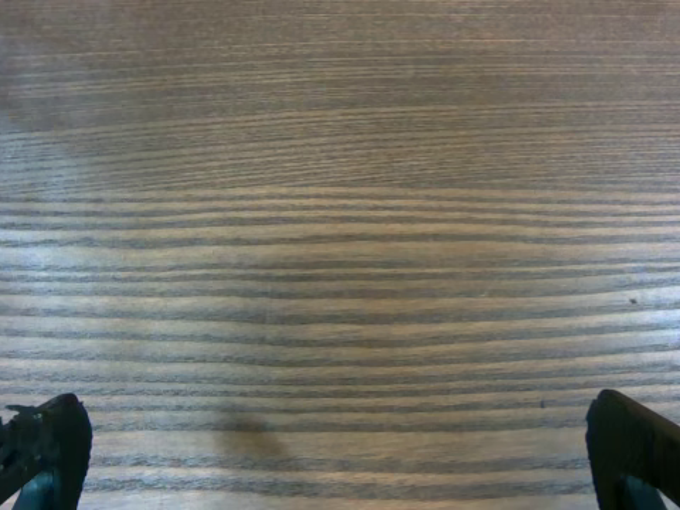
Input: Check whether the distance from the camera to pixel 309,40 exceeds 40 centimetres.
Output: No.
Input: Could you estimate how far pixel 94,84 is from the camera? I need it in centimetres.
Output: It's about 19.0 centimetres away.
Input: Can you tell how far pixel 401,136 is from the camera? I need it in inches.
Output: 7.7 inches.
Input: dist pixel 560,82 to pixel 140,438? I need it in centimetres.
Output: About 22.7 centimetres.
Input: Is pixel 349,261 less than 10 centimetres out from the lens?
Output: No.
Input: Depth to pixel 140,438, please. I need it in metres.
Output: I'd say 0.157 metres.
